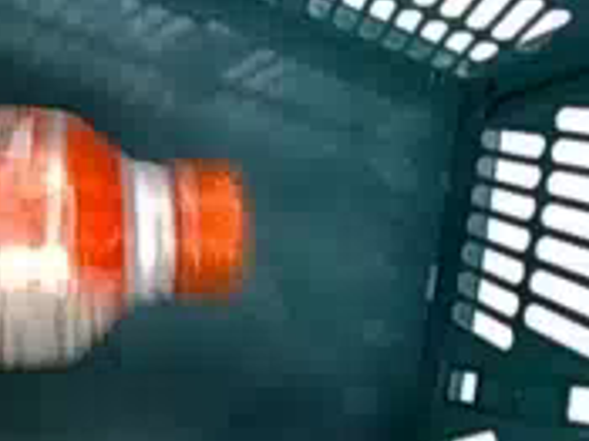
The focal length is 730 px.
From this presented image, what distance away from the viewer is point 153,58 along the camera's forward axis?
30.6 cm

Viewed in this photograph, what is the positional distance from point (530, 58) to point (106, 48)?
0.179m

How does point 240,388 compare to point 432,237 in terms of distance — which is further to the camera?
point 432,237

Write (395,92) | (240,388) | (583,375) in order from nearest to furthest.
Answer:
(583,375) → (240,388) → (395,92)

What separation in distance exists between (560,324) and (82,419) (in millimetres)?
187

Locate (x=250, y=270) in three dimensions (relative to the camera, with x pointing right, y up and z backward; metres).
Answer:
(-0.020, -0.022, -0.319)

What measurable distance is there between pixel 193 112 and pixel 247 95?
0.027 meters

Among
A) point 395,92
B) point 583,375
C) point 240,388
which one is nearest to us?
point 583,375

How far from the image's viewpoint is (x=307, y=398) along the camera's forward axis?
0.326 m

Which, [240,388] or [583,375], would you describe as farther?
[240,388]

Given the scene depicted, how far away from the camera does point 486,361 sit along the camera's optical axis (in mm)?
315

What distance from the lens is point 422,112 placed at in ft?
1.195

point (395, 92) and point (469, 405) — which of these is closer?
point (469, 405)

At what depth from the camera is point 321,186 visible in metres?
0.338

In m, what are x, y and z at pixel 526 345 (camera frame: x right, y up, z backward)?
(0.089, -0.049, -0.299)

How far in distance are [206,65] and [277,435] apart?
16.4 cm

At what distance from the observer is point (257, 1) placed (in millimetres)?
316

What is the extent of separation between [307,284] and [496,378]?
0.086m

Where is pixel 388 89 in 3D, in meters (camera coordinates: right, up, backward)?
(0.043, 0.062, -0.356)

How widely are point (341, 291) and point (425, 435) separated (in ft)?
0.242

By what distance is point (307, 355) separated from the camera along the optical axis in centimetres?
32.8

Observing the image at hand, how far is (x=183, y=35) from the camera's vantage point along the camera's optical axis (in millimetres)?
312

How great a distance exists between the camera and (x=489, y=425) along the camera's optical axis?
30.5 cm
